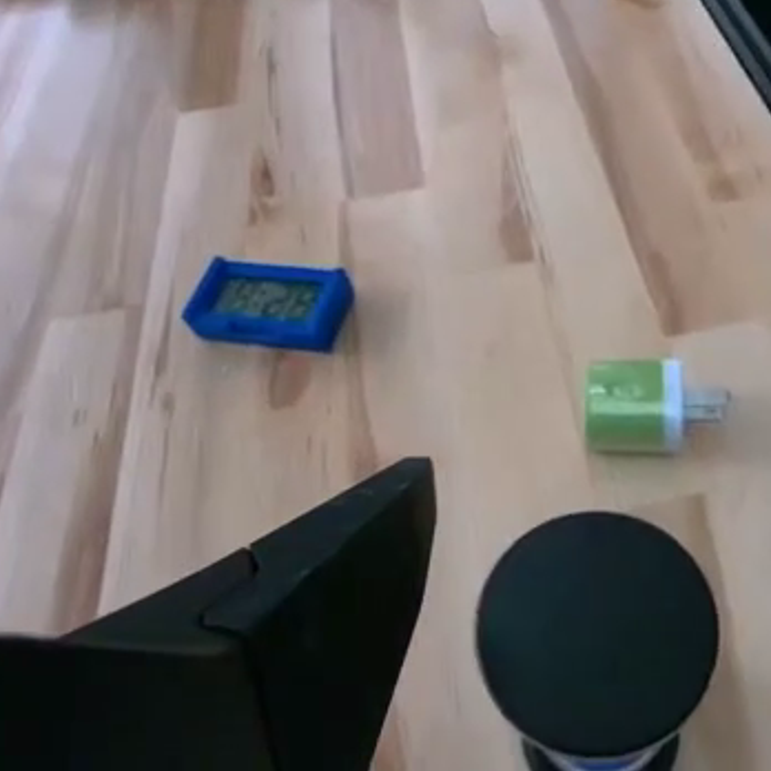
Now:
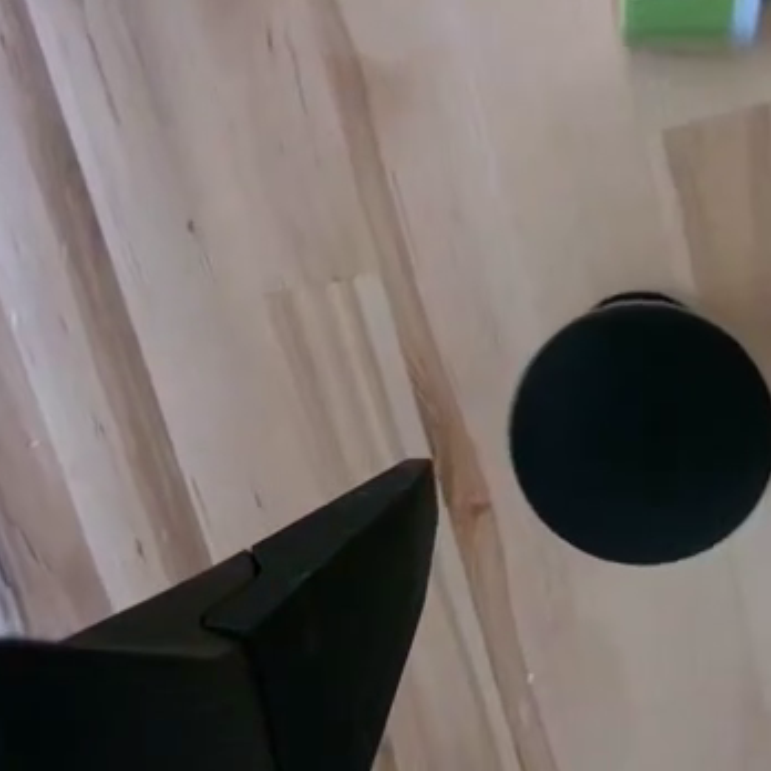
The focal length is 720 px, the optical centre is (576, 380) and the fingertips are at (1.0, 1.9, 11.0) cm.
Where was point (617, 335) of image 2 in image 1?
[580, 537]
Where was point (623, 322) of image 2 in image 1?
[586, 525]
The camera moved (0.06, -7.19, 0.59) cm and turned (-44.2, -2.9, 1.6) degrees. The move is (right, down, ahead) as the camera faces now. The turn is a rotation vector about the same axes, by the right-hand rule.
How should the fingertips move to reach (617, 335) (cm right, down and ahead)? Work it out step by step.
Match in image 1: (580, 537)
Lens distortion: small
Corrected for the turn = (580, 537) rotated by (44.2, 2.9, -1.6) degrees = (618, -69)
Shift in y = -69 - 335 = -404 px
Pixels from centre = -69 - 380 = -449 px
Depth = (focal length * move down - pixels from centre * move ahead) / shift = (720 * (-7.19) - (-449) * 0.59) / (-404) = (-5176.8 - (-264.91)) / (-404) = -4911.89 / (-404) = 12.2 cm
Right of the camera = (x - centre x) * depth / focal length = (617 - 576) * 12.2 / 720 = 0.7 cm
Down from the camera = (y - centre y) * depth / focal length = (335 - 380) * 12.2 / 720 = -0.8 cm
Offset = (right, down, depth) - fingertips = (0.7, -0.8, 12.2) - (1.0, 1.9, 11.0) = (-0.3, -2.7, 1.2) cm
If I closed now, would that point be between the fingertips? no
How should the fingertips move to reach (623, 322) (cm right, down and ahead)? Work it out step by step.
Match in image 1: (586, 525)
Lens distortion: small
Corrected for the turn = (586, 525) rotated by (44.2, 2.9, -1.6) degrees = (625, -86)
Shift in y = -86 - 322 = -408 px
Pixels from centre = -86 - 380 = -466 px
Depth = (focal length * move down - pixels from centre * move ahead) / shift = (720 * (-7.19) - (-466) * 0.59) / (-408) = (-5176.8 - (-274.94)) / (-408) = -4901.86 / (-408) = 12.0 cm
Right of the camera = (x - centre x) * depth / focal length = (623 - 576) * 12.0 / 720 = 0.8 cm
Down from the camera = (y - centre y) * depth / focal length = (322 - 380) * 12.0 / 720 = -1.0 cm
Offset = (right, down, depth) - fingertips = (0.8, -1.0, 12.0) - (1.0, 1.9, 11.0) = (-0.2, -2.9, 1.0) cm
If I closed now, would that point be between the fingertips? no
